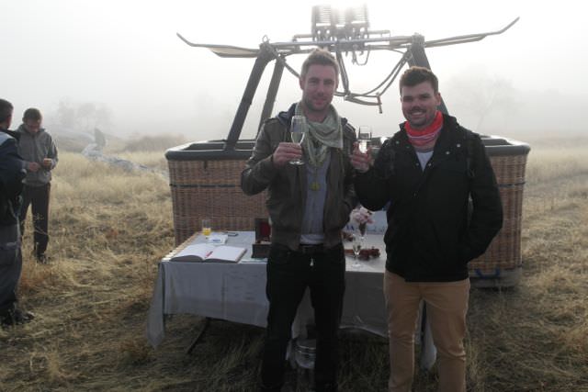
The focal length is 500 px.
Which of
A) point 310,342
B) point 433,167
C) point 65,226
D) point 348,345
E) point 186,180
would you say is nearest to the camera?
point 433,167

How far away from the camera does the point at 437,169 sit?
7.36 ft

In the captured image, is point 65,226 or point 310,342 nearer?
point 310,342

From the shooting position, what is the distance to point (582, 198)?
9070mm

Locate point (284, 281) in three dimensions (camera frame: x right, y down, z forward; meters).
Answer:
(-0.05, 0.41, 2.43)

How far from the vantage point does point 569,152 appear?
19859 mm

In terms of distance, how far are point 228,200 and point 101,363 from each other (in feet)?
6.14

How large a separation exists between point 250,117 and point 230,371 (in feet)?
171

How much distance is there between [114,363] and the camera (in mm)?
3488

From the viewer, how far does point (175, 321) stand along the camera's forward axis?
165 inches

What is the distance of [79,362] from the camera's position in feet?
11.6

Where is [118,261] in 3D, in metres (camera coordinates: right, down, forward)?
(-2.04, 0.76, 5.80)

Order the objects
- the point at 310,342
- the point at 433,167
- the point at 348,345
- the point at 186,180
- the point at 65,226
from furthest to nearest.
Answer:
the point at 65,226, the point at 186,180, the point at 348,345, the point at 310,342, the point at 433,167

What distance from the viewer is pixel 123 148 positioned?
1286 inches

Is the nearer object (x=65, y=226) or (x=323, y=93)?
(x=323, y=93)

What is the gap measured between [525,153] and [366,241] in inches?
73.6

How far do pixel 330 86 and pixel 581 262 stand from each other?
4.43 meters

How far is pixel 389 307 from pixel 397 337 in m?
0.16

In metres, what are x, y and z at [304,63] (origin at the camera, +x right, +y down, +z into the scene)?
(0.05, -0.63, 2.38)

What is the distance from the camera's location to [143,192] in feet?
35.3

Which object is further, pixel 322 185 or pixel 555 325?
pixel 555 325

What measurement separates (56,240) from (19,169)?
11.6 ft

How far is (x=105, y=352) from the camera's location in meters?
3.68
